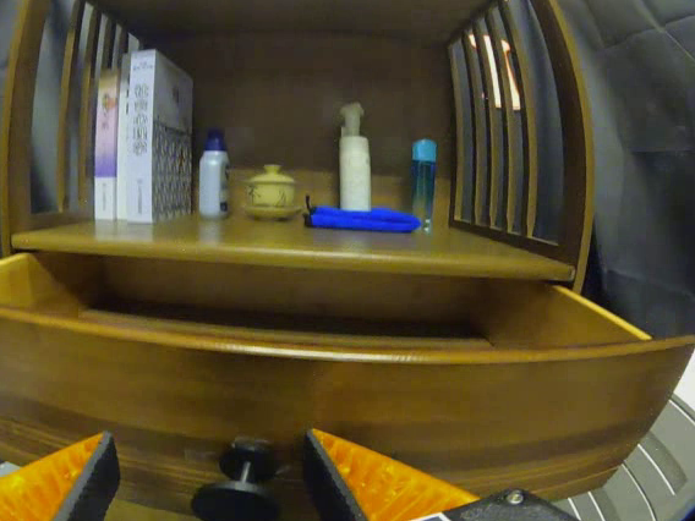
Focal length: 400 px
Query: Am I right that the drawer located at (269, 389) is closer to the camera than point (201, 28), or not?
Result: Yep
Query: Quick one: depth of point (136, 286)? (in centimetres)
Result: The depth is 47.6 centimetres.
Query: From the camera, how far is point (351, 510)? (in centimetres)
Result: Around 9.0 centimetres.
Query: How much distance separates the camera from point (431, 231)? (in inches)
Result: Somewhere near 21.6 inches.
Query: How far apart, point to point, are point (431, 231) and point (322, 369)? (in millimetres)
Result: I get 420 millimetres.
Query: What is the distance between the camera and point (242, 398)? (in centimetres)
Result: It's about 16.1 centimetres away.
